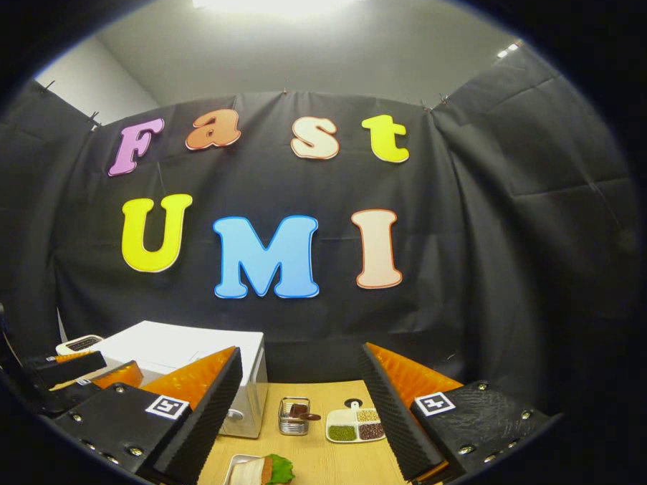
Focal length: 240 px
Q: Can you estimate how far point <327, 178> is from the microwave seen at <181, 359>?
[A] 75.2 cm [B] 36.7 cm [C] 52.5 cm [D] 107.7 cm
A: A
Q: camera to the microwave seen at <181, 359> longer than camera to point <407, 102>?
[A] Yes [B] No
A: B
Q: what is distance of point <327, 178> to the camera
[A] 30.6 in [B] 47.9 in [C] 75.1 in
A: A
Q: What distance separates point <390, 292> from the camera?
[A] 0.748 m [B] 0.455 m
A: A
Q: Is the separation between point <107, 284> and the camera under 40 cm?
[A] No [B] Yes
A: A
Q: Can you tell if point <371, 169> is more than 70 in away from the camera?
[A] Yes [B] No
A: B
